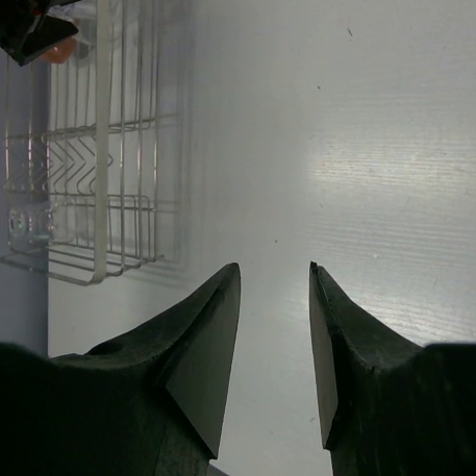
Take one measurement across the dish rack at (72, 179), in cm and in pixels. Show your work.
Physical size ~ 40.3 cm
Edges: (77, 8), (77, 282)
Size in the image = 282 - 8 = 274 px
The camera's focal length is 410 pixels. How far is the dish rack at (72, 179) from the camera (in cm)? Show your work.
Depth = focal length * physical size / size in the image = 410 * 40.3 / 274 = 60.3 cm
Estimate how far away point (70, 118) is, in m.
0.656
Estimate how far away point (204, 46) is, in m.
0.474
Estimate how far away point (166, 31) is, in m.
0.513
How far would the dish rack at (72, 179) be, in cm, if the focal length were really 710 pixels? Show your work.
Depth = focal length * physical size / size in the image = 710 * 40.3 / 274 = 104.4 cm
